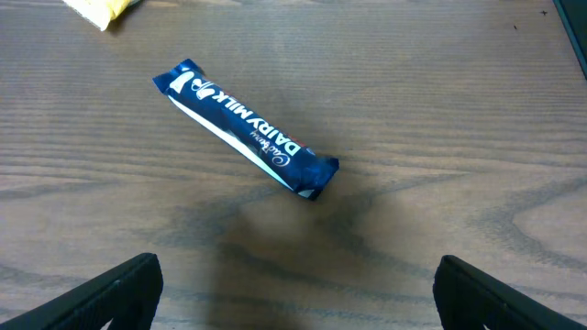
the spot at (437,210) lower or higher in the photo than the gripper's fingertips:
higher
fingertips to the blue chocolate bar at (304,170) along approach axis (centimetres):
10
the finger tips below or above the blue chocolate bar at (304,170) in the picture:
below
